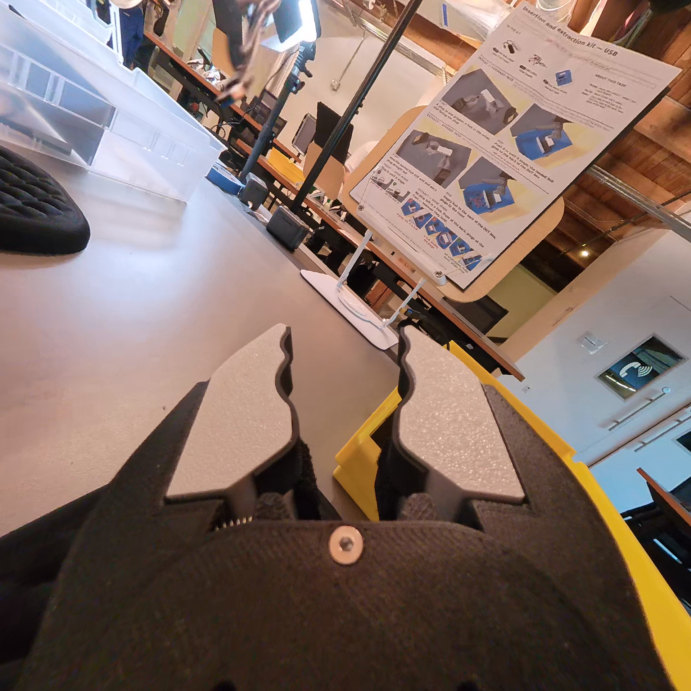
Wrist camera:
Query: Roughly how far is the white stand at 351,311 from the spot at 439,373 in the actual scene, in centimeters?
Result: 48.5 centimeters
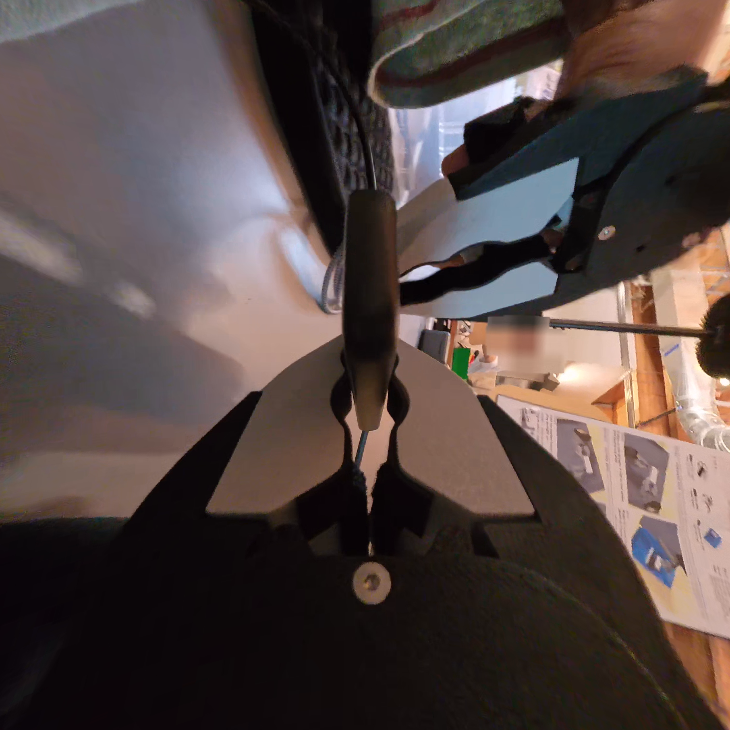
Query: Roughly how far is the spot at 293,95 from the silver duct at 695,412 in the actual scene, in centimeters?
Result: 379.6 centimeters
